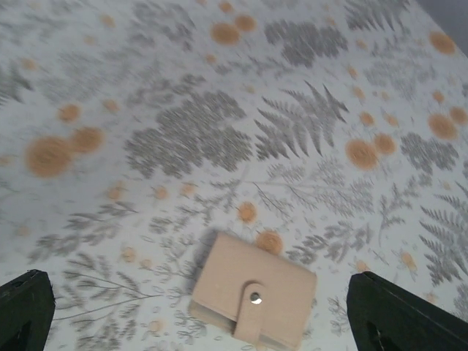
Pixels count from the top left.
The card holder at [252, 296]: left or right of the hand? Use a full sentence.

With respect to the fingers, the card holder is located on the right.

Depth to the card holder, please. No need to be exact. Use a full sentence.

The image puts the card holder at a depth of 28 centimetres.

